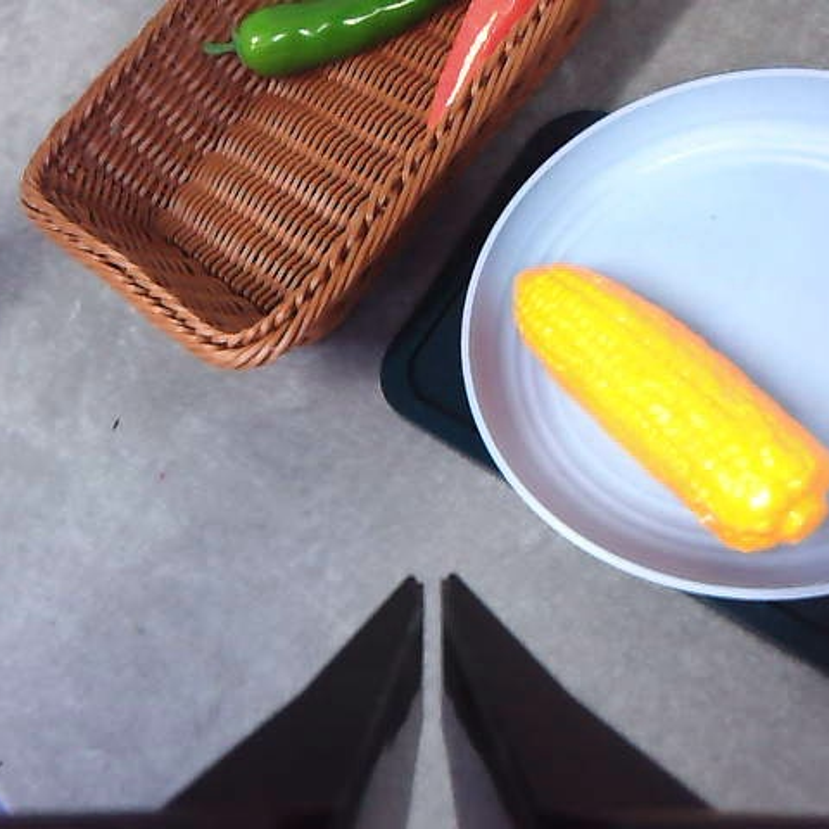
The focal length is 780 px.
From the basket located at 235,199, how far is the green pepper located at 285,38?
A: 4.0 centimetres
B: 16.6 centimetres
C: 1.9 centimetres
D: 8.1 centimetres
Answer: D: 8.1 centimetres
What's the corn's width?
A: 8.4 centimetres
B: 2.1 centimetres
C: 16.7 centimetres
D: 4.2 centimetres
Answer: D: 4.2 centimetres
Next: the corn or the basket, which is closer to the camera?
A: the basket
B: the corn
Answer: B: the corn
